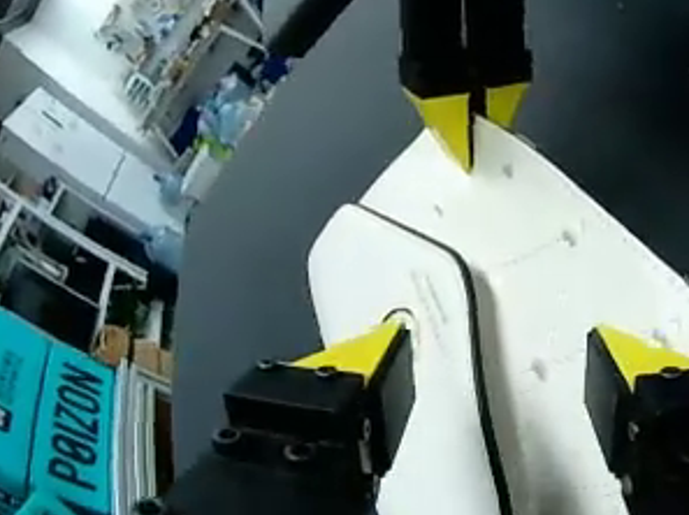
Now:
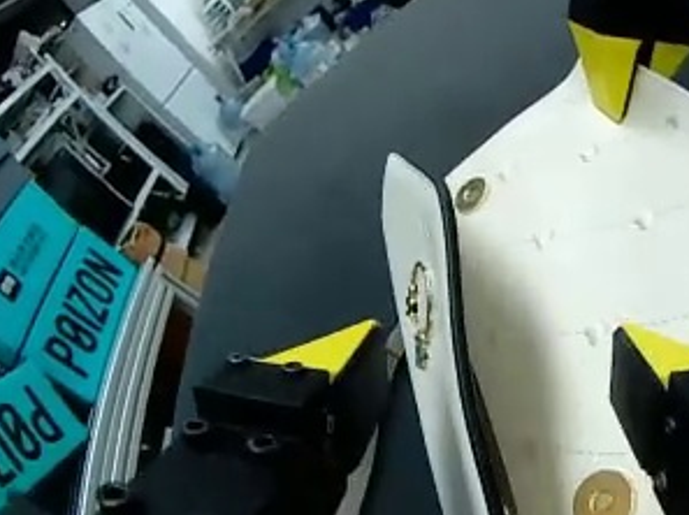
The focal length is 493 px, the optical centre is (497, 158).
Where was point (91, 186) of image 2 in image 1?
[55, 295]
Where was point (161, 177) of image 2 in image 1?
[118, 270]
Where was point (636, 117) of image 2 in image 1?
[481, 166]
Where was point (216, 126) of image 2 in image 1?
[160, 206]
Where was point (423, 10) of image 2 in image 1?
[318, 61]
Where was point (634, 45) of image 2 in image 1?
[463, 99]
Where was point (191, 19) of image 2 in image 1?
[114, 103]
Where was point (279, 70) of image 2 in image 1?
[208, 138]
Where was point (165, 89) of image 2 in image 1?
[103, 180]
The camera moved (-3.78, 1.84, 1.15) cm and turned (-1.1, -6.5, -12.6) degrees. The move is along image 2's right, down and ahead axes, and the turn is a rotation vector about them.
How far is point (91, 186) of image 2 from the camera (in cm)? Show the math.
Match in image 1: (55, 295)
Lens distortion: too large to triangulate
Depth: about 247.4 cm
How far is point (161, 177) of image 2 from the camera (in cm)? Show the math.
Match in image 1: (118, 270)
Lens distortion: too large to triangulate
Depth: about 310.4 cm
